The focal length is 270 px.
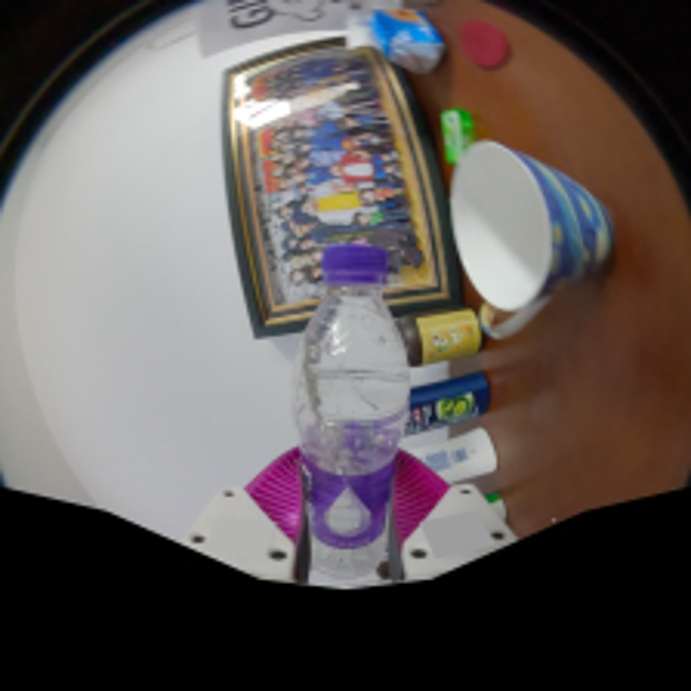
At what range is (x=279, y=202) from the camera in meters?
0.382

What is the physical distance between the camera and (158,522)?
67.1 centimetres

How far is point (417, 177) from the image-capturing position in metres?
0.343

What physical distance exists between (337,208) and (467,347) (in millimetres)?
277

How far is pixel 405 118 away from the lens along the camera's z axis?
12.07 inches

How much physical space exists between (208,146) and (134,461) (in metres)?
0.901

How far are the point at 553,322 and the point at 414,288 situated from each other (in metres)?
0.230

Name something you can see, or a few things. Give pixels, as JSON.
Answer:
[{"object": "purple cap", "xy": [356, 266]}]

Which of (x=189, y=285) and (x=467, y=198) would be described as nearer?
(x=467, y=198)

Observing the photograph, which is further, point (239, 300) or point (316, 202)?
point (239, 300)

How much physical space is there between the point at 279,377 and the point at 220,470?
0.322 meters

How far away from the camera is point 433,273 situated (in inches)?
15.30

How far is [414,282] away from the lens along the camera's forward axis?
1.305 feet

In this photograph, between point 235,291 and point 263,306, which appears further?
point 235,291

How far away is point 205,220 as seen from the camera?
17.05 inches

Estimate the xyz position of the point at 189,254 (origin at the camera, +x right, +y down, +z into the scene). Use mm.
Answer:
(-314, -178, 449)

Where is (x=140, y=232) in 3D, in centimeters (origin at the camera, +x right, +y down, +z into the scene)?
(-46.8, -25.2, 42.9)

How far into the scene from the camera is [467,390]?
350 millimetres
